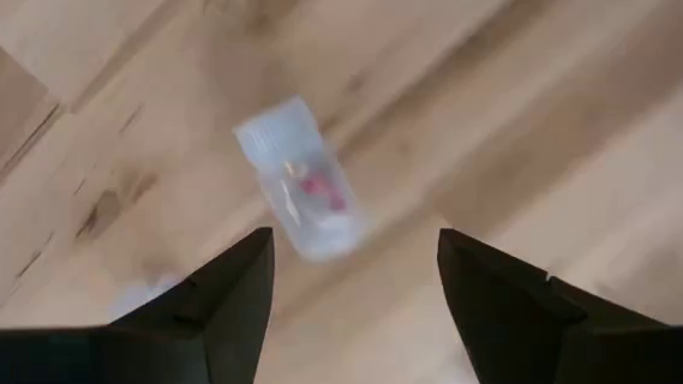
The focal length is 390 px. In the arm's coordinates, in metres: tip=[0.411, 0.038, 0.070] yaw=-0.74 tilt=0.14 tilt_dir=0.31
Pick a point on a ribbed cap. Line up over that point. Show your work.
Ribbed cap: pixel (279, 135)
Spot straight below the gripper: (334, 181)
Error right in the picture: about -0.025 m
Error up in the picture: about 0.022 m
Picture right, in the arm's axes = (cos(yaw), sin(yaw)) = (cos(-0.74), sin(-0.74)) = (0.738, -0.674)
Picture up, in the arm's axes = (-sin(yaw), cos(yaw)) = (0.674, 0.738)
Move = error right * picture right + error up * picture up = -0.025 * (0.738, -0.674) + 0.022 * (0.674, 0.738) = (-0.004, 0.033) m
New position = tip + move = (0.411, 0.038) + (-0.004, 0.033) = (0.407, 0.071) m
Distance to move = sqrt((-0.004)^2 + 0.033^2) = 0.033 m
Lined up before the move (within 0.02 m)? 0.033 >= 0.02, so no
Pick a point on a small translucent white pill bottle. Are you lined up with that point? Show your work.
Small translucent white pill bottle: pixel (303, 181)
Spot straight below the gripper: (334, 181)
Error right in the picture: about -0.014 m
Error up in the picture: about 0.001 m
Picture right, in the arm's axes = (cos(yaw), sin(yaw)) = (cos(-0.74), sin(-0.74)) = (0.738, -0.674)
Picture up, in the arm's axes = (-sin(yaw), cos(yaw)) = (0.674, 0.738)
Move = error right * picture right + error up * picture up = -0.014 * (0.738, -0.674) + 0.001 * (0.674, 0.738) = (-0.010, 0.010) m
New position = tip + move = (0.411, 0.038) + (-0.010, 0.010) = (0.401, 0.048) m
Distance to move = sqrt((-0.010)^2 + 0.010^2) = 0.014 m
Lined up (within 0.02 m)? 0.014 < 0.02, so yes
